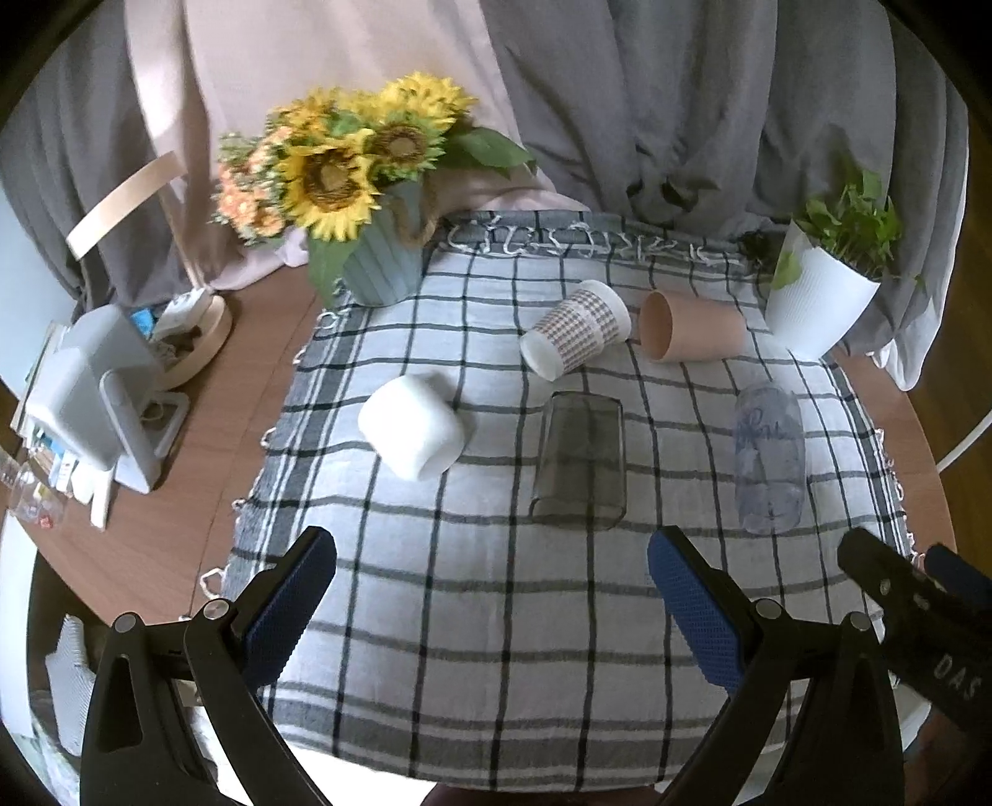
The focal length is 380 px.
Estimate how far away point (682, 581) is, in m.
0.08
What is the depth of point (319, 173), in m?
0.24
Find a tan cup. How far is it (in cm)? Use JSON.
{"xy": [680, 325], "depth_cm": 31.8}
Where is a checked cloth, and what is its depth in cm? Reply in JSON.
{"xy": [483, 647], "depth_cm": 23.4}
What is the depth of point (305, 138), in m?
0.22
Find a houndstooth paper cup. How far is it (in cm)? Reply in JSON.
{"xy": [590, 320], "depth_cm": 33.0}
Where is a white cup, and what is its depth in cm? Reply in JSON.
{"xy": [415, 432], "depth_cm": 27.1}
